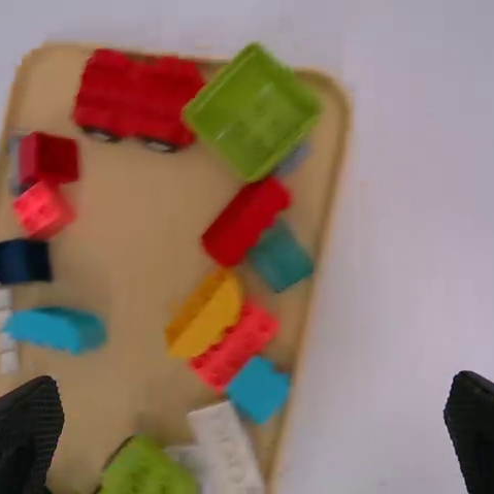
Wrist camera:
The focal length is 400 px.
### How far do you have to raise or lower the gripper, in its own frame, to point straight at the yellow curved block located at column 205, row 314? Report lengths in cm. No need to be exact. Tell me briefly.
It's 7 centimetres down.

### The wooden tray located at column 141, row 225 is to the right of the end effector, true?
no

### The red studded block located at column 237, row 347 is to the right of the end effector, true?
no

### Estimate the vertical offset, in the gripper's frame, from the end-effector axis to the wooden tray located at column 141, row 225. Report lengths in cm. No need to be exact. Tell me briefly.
Shift 4 centimetres down.

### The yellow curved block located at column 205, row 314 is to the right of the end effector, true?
no

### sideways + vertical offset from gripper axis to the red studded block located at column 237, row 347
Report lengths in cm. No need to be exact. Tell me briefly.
Move 1 centimetre left and 10 centimetres down.

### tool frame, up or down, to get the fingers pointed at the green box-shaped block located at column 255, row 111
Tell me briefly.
The gripper should go up.

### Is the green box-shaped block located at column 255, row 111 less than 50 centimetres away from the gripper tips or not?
yes

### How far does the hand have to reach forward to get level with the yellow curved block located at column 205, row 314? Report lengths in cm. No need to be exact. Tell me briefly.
14 centimetres along the approach axis.

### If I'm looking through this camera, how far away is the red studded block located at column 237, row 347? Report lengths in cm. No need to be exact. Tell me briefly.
That's 27 centimetres.

